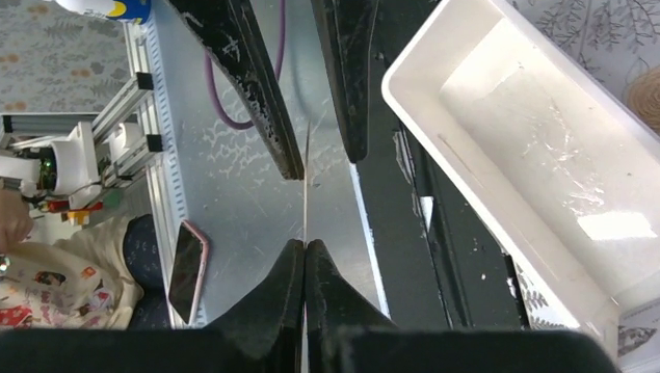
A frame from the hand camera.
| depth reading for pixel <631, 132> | 0.23 meters |
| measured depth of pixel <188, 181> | 0.65 meters |
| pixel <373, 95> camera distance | 0.41 meters |
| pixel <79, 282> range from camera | 0.87 meters |
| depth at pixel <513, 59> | 0.32 meters |
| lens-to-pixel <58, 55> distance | 1.83 meters |
